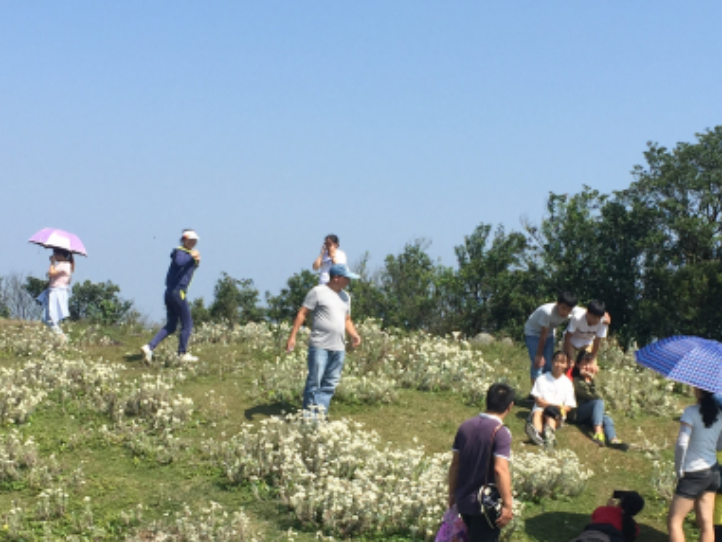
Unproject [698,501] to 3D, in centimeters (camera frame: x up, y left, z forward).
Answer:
(-222, -325, 984)

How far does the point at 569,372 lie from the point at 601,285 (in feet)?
106

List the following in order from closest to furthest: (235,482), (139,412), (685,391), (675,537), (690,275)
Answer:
(675,537)
(235,482)
(139,412)
(685,391)
(690,275)

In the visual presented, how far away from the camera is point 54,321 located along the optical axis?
18.4 meters

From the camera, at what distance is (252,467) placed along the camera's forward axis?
1211 cm

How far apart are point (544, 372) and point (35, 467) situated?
6.61 metres

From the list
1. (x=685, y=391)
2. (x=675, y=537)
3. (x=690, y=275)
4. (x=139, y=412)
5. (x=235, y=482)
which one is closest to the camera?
(x=675, y=537)

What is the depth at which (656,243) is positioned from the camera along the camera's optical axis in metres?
44.7

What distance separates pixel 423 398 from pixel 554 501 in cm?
436

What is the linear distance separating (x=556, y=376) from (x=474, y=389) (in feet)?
9.71

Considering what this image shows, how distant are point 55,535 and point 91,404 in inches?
156

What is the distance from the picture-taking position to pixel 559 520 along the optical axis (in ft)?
37.0

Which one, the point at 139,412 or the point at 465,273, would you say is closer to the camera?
the point at 139,412

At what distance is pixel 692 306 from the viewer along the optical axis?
4107cm

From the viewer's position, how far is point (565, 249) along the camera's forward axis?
4576 centimetres

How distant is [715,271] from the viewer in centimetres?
4106

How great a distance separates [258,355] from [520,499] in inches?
301

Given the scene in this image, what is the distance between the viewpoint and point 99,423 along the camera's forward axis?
1397cm

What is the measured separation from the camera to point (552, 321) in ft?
46.1

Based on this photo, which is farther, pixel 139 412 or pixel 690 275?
pixel 690 275

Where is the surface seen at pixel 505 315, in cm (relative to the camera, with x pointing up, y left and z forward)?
(-189, -600, 4304)

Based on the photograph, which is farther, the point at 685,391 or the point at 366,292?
the point at 366,292

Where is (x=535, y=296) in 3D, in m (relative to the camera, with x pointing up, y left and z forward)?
(-1.13, -7.42, 44.02)
